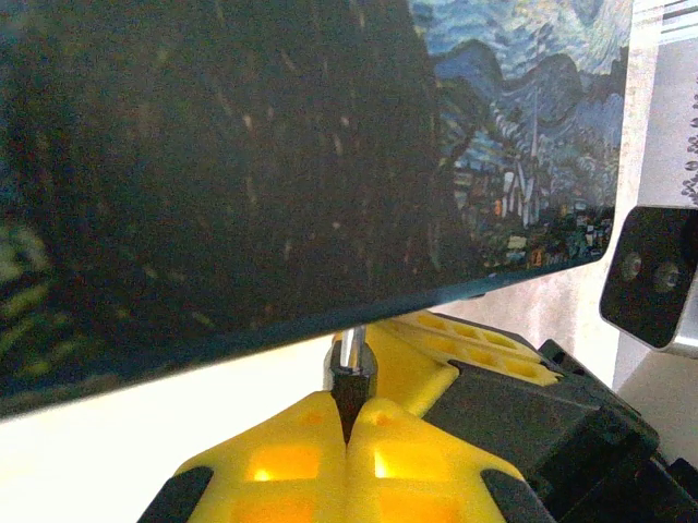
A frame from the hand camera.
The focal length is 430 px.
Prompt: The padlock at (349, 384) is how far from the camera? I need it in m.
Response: Approx. 0.093 m.

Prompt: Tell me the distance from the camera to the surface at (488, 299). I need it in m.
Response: Approx. 0.244 m.

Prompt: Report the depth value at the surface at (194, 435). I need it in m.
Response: Approx. 0.118 m.

